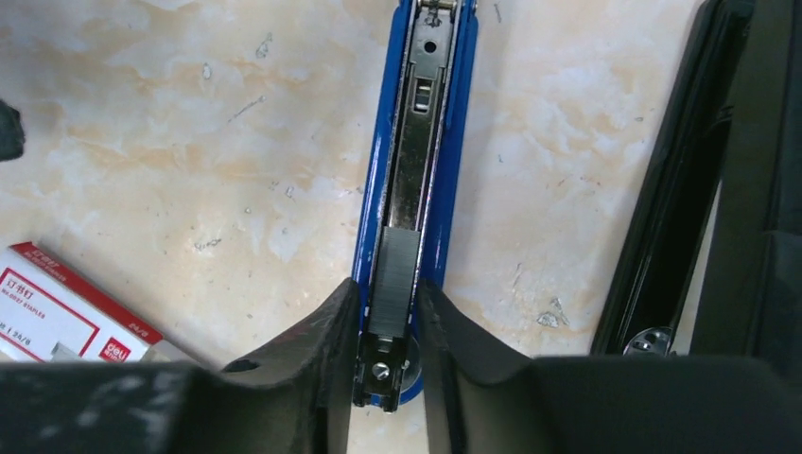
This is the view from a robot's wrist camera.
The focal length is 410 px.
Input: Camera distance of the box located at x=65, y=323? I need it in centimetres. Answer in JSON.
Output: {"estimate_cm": 15.9}
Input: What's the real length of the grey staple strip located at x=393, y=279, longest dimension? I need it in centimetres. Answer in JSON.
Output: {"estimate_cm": 3.6}
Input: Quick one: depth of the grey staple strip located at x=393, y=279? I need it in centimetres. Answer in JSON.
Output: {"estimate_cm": 13.5}
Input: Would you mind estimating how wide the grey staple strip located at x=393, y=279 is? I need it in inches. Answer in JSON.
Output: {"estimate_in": 0.5}
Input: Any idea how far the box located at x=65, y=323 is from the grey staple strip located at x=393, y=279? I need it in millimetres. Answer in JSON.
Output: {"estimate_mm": 134}
